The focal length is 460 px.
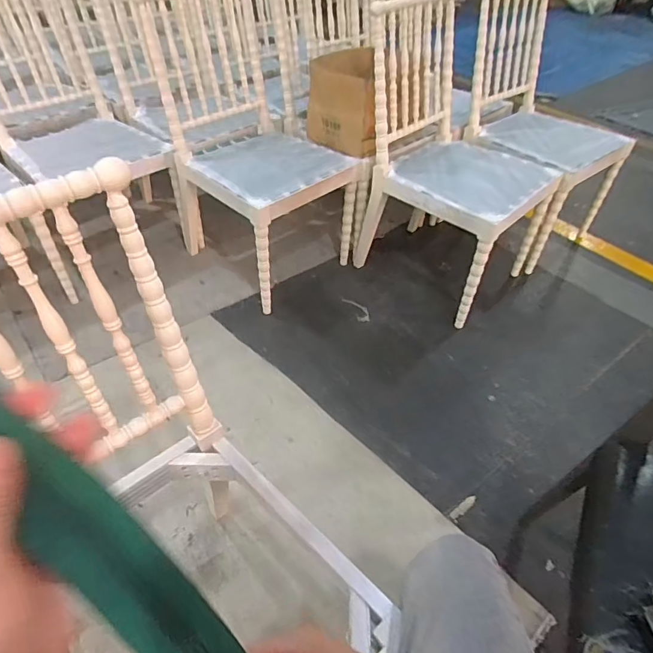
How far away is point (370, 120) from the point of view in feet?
4.893

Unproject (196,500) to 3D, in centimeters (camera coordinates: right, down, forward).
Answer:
(-32.5, 43.3, 112.8)

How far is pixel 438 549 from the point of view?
0.581m

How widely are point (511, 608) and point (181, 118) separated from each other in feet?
5.066

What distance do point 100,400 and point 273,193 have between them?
940 millimetres

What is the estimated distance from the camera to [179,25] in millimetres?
1384

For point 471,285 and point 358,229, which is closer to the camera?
point 471,285

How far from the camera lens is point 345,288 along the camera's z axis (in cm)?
176.6

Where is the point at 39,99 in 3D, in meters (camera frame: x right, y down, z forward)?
(-1.007, -0.797, 1.605)

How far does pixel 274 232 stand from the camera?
2091mm

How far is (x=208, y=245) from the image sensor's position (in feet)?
6.632

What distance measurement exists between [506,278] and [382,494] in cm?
106.5

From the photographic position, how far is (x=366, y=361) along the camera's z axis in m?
1.545

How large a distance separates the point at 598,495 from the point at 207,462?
615 millimetres

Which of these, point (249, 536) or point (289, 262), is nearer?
point (249, 536)

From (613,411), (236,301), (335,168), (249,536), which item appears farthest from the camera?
(236,301)

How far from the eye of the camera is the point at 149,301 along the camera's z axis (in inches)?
24.37

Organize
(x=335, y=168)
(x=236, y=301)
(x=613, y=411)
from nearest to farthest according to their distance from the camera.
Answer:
(x=613, y=411) < (x=335, y=168) < (x=236, y=301)

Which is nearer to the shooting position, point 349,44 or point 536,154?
point 536,154

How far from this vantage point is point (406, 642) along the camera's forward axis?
53.0cm

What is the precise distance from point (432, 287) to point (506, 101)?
2.865 feet

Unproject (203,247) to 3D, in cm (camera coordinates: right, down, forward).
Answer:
(-50.9, -32.6, 189.0)

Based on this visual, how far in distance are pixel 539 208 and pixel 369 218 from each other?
0.579m
